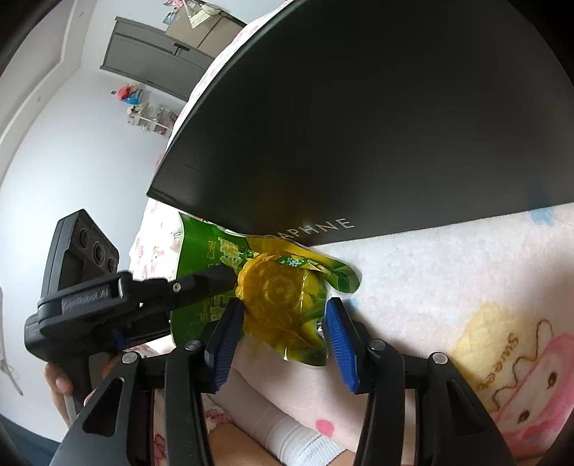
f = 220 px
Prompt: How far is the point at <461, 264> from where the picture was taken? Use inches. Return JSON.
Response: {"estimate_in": 2.7}

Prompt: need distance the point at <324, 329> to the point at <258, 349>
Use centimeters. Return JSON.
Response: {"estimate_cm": 5.6}

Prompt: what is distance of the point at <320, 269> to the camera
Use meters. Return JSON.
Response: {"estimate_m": 0.122}

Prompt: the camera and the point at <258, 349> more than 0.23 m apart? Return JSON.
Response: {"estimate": false}

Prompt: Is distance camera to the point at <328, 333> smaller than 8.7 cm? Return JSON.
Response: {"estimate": false}

